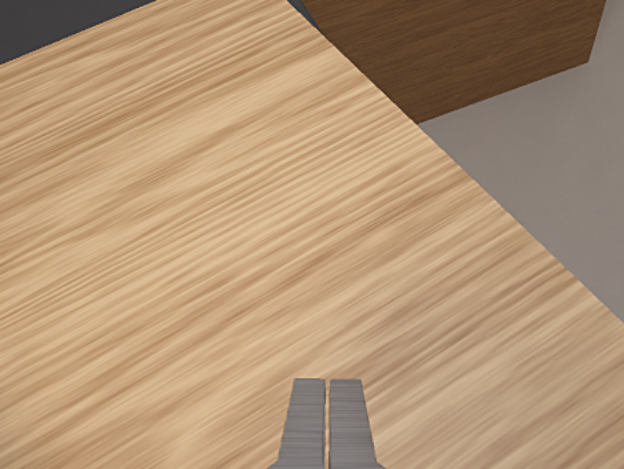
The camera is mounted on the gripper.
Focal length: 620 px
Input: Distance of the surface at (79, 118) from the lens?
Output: Approximately 28.8 cm.
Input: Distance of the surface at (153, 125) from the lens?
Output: Approximately 27.9 cm.
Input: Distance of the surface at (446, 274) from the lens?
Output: Approximately 21.6 cm.
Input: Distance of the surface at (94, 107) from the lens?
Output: Approximately 29.1 cm.
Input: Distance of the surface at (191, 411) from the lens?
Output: Approximately 20.0 cm.
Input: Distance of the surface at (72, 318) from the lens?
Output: Approximately 22.6 cm.
